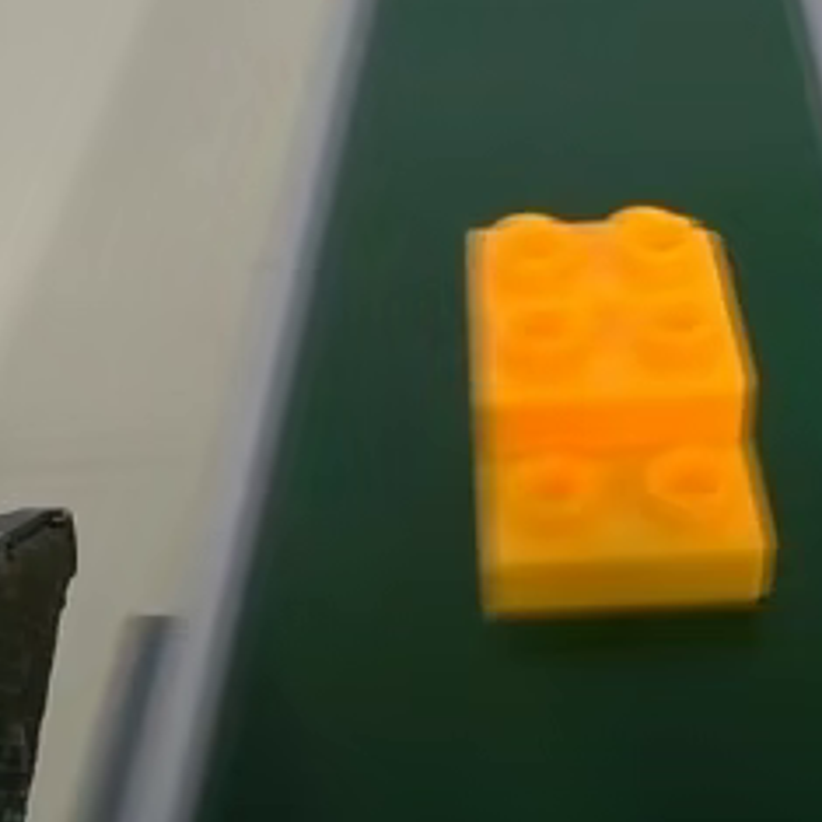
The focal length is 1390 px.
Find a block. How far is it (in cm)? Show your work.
Pixel: (610, 348)
Edges: (473, 338), (738, 321)
Apparent size = sqrt((738 - 473)^2 + (338 - 321)^2) = 266 px
Actual size: about 2.7 cm
Distance = focal length * actual size / apparent size = 1390 * 2.7 / 266 = 14.1 cm
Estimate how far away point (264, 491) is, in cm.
15.5
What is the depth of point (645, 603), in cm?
13.8
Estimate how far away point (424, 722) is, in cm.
13.1
